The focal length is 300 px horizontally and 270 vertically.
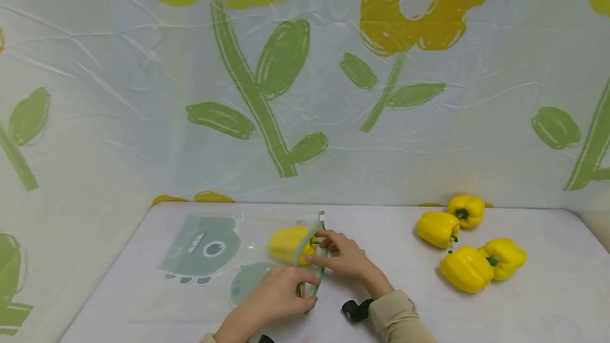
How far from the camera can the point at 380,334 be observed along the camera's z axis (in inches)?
17.31

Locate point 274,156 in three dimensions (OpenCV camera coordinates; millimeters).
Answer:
(-59, -32, 609)

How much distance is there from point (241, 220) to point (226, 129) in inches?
9.10

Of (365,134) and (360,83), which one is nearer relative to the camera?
(360,83)

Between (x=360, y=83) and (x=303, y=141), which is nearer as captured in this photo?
(x=360, y=83)

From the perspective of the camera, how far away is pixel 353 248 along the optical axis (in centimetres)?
54.3

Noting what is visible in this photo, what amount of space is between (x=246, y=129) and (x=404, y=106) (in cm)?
28.8

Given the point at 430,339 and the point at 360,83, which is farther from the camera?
the point at 360,83

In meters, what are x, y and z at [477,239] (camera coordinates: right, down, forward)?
(0.357, 0.158, 0.589)

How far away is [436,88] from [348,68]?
0.148 metres

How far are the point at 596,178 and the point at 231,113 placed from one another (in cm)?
72.4

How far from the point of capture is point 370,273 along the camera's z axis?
0.469m

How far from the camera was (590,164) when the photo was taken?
527 mm

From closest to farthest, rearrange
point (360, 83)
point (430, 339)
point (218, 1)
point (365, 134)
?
point (430, 339)
point (218, 1)
point (360, 83)
point (365, 134)

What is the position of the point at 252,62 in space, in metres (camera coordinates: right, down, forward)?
(-0.081, -0.187, 0.485)

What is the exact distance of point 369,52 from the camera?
17.21 inches

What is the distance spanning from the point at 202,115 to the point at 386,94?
1.021 ft

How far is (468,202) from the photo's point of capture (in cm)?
60.1

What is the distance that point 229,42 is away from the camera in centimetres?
45.7

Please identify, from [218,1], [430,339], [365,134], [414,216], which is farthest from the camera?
[414,216]

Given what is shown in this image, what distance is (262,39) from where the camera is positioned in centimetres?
45.8

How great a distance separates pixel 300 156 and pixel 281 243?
7.39 inches

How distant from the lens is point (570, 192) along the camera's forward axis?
1.958 ft
